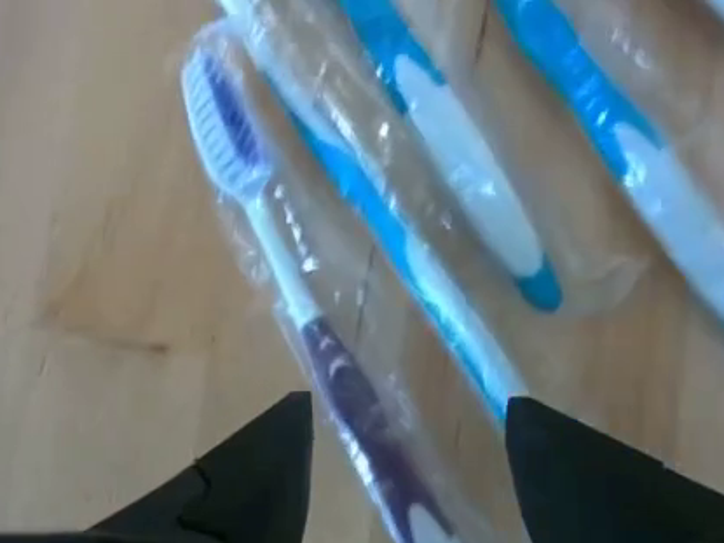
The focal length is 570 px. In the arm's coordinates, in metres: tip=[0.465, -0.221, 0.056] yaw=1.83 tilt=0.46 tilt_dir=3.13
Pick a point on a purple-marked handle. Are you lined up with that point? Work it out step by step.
Purple-marked handle: pixel (351, 405)
Where the gripper would land: (389, 409)
Error right in the picture ≈ -0.009 m
Error up in the picture ≈ 0.000 m
Picture right, in the arm's axes = (cos(yaw), sin(yaw)) = (cos(1.83), sin(1.83)) = (-0.256, 0.967)
Picture up, in the arm's axes = (-sin(yaw), cos(yaw)) = (-0.967, -0.256)
Move = error right × picture right + error up × picture up = -0.009 × (-0.256, 0.967) + 0.000 × (-0.967, -0.256) = (0.002, -0.009) m
New position = tip + move = (0.465, -0.221) + (0.002, -0.009) = (0.467, -0.230) m
Length of the move = √(0.002² + (-0.009)²) = 0.009 m
Lined up (within 0.02 m)? 0.009 < 0.02, so yes
